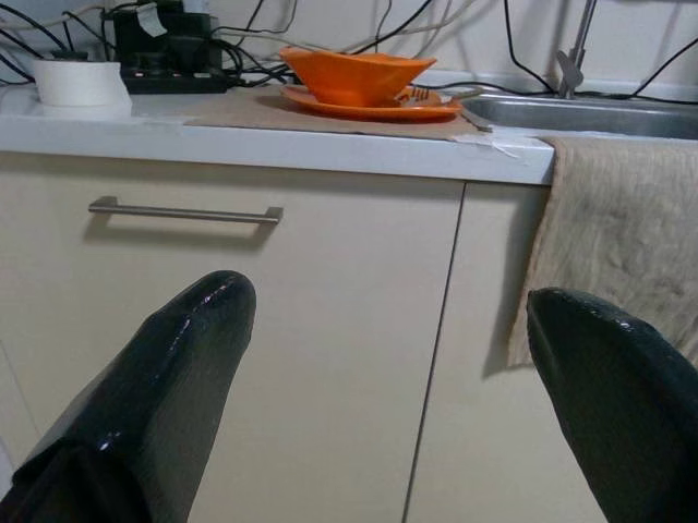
### Estimate the camera's range to the spot at pixel <469, 432>.
Approx. 23.9 in.

### Report the point-to-point distance between the spot at pixel <465, 378> and the spot at pixel <104, 108>.
Approx. 21.1 in.

### How far back from the lens is the spot at pixel <206, 25>?
Approx. 31.5 in.

### Tell me how far into the scene the spot at pixel <104, 108> sits, measured from the camera.
Approx. 19.4 in.

